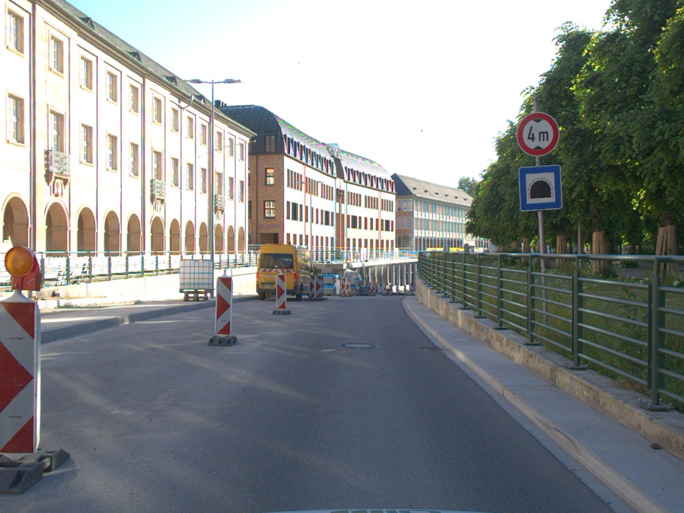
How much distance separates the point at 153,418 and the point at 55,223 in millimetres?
33215

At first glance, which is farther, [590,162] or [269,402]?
[590,162]

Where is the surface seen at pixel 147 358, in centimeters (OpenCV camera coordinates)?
(-297, 148, 1059)

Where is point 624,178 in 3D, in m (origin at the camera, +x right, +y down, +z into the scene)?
(9.13, -2.38, 22.24)

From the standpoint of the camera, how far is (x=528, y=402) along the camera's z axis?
280 inches

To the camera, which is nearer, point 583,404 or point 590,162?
point 583,404

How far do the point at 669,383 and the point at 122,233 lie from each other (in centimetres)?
4173

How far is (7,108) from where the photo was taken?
3105 cm

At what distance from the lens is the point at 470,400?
768 cm

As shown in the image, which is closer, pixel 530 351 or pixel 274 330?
pixel 530 351

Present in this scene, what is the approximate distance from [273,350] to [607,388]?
6.49 m

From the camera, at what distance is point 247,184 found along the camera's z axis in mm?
72178

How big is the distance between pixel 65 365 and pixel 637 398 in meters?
7.30

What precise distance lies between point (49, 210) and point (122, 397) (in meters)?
30.1

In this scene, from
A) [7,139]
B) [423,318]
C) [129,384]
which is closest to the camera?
[129,384]

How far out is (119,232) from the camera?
1723 inches

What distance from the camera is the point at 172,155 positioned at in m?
52.6

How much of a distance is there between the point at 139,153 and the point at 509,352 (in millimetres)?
40258

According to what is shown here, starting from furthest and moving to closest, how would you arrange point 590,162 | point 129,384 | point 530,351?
point 590,162 → point 530,351 → point 129,384

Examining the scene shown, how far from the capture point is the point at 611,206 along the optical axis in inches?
1189

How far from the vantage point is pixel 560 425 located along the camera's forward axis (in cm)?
610

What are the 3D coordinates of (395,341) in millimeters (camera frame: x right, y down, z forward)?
(1043, 1578, 13524)

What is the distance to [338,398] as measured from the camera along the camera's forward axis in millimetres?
7693
